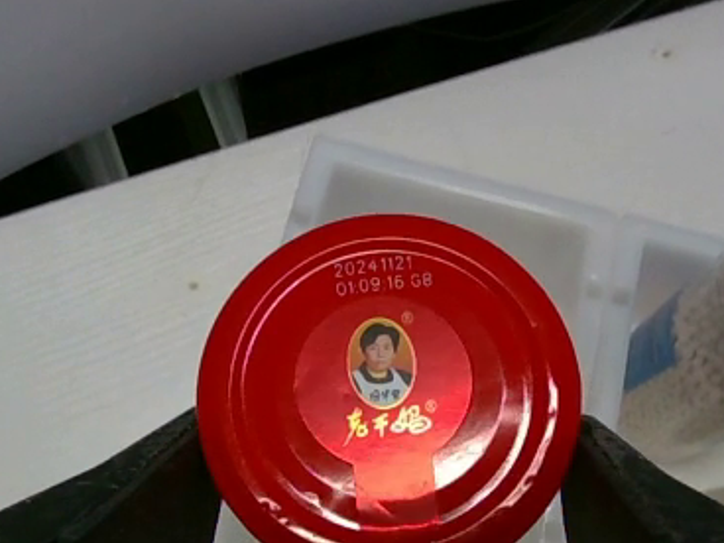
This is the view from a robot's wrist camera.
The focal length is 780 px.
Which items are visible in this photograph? A jar with a red lid, translucent white trays, a beige and blue item, a pale surface and dark gripper fingers are visible.
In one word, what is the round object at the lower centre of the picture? Lid
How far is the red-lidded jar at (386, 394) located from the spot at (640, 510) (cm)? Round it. It comes to 5cm.
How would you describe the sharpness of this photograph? Slightly soft and grainy
